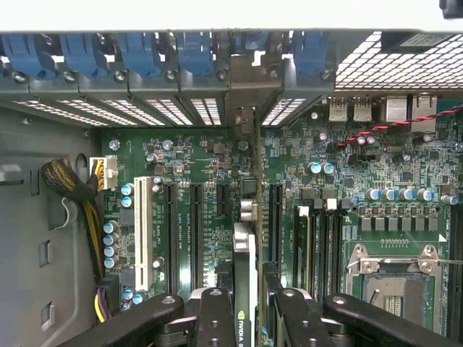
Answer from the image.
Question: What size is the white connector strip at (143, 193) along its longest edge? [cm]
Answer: around 8.5 cm

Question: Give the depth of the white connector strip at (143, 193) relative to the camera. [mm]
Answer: around 212 mm

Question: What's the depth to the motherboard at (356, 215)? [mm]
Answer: around 224 mm

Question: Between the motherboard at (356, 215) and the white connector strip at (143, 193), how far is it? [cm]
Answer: around 16.6 cm

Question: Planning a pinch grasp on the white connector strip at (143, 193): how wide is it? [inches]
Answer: around 0.5 in

